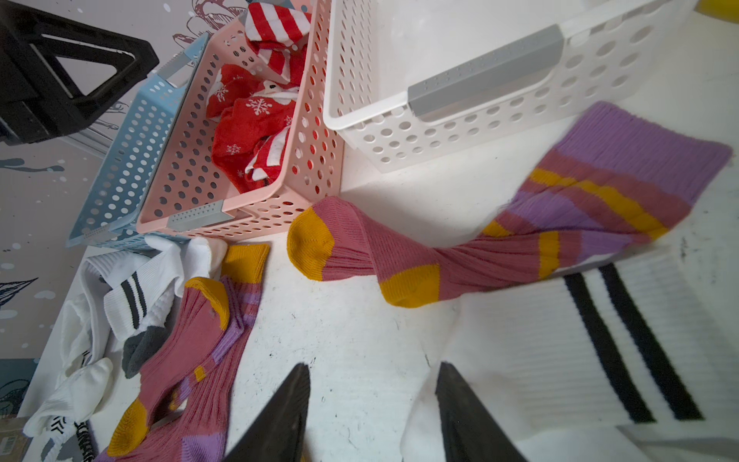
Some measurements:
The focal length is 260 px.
Comparing the spot at pixel x=602, y=17 with the white striped sock located at x=531, y=343, the nearer to the camera is the spot at pixel x=602, y=17.
Between the spot at pixel x=241, y=134 and the white striped sock located at x=531, y=343, the distance is 328 mm.
For the spot at pixel x=281, y=343 versus the spot at pixel x=241, y=134, the deeper object is the spot at pixel x=241, y=134.
From the look of it, the spot at pixel x=347, y=343 is 211 mm from the camera.
As for the spot at pixel x=249, y=268 and the spot at pixel x=204, y=109, the farther away is the spot at pixel x=204, y=109.
The depth at the spot at pixel x=566, y=41 is 128 mm.
